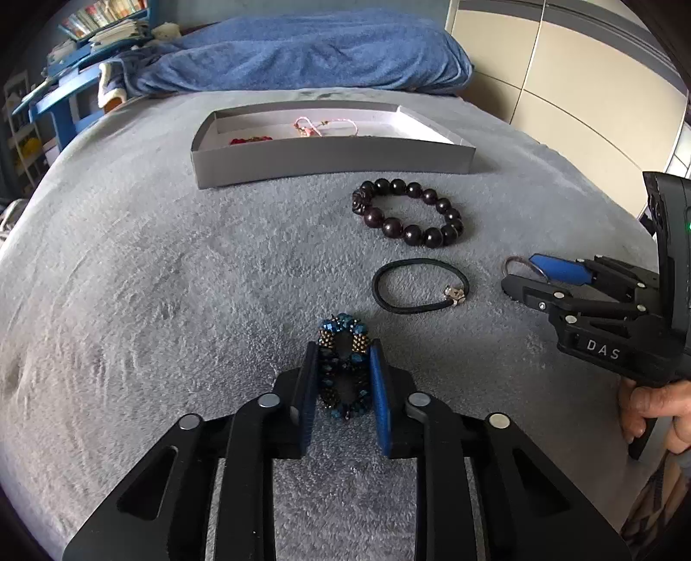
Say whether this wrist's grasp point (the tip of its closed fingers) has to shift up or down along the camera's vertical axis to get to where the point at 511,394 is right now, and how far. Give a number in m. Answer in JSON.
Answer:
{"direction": "down", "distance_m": 0.022}

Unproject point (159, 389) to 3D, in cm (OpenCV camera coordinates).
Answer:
(-8.7, 4.9, 9.5)

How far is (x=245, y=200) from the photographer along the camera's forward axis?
0.19m

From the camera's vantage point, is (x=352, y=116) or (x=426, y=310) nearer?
(x=426, y=310)

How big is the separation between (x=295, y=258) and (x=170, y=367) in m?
0.09

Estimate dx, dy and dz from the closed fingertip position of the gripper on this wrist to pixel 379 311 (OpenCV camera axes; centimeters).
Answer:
(1.8, -2.1, 0.7)

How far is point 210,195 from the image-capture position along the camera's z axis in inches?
7.59

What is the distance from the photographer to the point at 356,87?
0.71 m

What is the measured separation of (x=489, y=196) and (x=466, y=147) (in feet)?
0.19

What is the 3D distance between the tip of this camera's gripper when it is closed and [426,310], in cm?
5.0

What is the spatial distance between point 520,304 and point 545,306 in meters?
0.02

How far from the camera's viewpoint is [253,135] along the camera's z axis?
0.29 metres

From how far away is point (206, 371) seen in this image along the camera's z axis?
106 mm

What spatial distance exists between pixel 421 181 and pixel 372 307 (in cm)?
16.3

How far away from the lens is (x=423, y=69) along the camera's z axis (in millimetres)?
672

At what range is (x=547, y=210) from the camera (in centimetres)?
26.0

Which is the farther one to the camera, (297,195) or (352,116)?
(352,116)

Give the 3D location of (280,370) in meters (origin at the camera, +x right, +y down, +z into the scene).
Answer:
(-0.029, 0.038, 0.112)

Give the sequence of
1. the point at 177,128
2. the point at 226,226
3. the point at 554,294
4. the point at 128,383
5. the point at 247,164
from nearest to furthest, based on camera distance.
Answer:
1. the point at 128,383
2. the point at 554,294
3. the point at 226,226
4. the point at 247,164
5. the point at 177,128

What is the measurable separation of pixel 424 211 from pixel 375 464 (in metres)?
0.18

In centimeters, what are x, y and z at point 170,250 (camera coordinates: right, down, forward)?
(-11.7, -2.4, 15.0)

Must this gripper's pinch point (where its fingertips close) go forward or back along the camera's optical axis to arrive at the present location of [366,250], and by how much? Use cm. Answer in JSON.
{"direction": "forward", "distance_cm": 3.6}

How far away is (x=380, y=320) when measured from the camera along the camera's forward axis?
134 millimetres

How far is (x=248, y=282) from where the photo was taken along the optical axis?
14.1 centimetres

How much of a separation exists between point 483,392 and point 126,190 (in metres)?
0.35

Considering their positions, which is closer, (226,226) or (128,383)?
(128,383)

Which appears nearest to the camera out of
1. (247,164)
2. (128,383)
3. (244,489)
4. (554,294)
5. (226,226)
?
(244,489)
